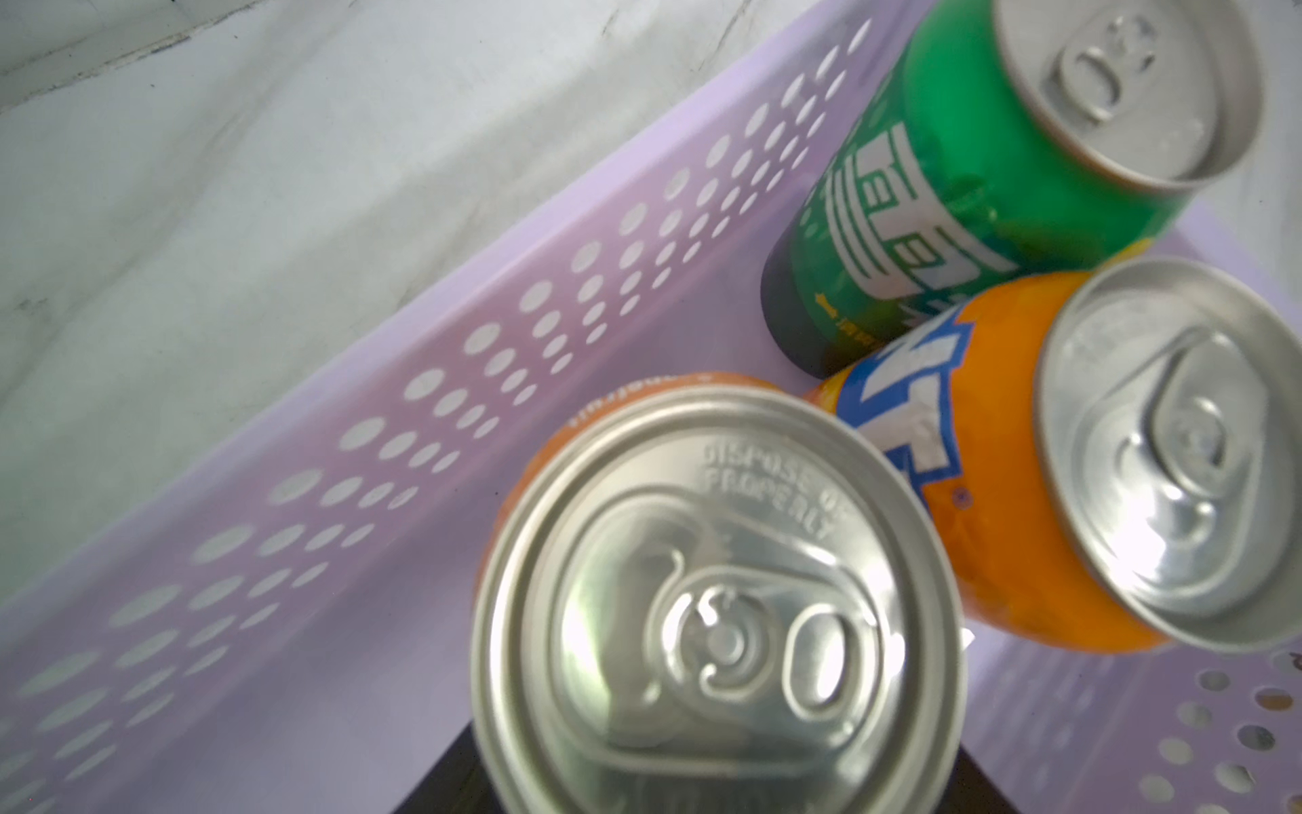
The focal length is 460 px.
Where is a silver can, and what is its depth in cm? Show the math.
Pixel: (1168, 382)
Opposite edges: (1168, 259), (1168, 634)
Span in pixels = 634 - 259 = 375 px
Physical span ≈ 5.2 cm
Depth = focal length · physical span / span in pixels = 460 · 5.2 / 375 = 6.4 cm
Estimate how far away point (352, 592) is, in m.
0.142
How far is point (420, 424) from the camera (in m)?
0.105
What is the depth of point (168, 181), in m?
0.151
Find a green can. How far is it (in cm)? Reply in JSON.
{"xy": [1051, 120], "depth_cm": 7.3}
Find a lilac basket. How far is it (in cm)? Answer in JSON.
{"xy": [232, 663], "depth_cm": 12.8}
